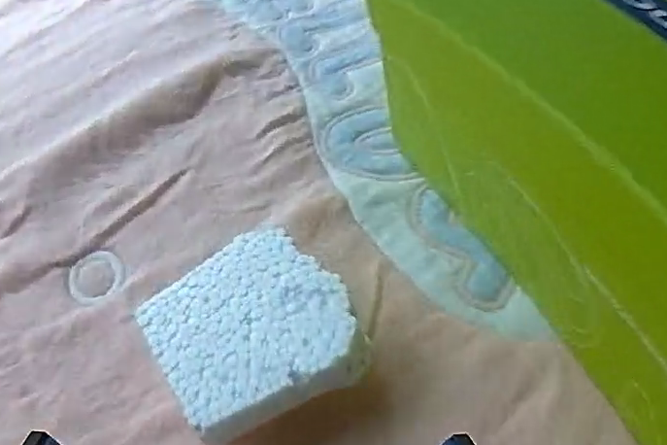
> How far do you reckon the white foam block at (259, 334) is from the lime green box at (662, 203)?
12 cm.
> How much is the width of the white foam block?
6 cm.
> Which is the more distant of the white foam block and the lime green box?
The white foam block.
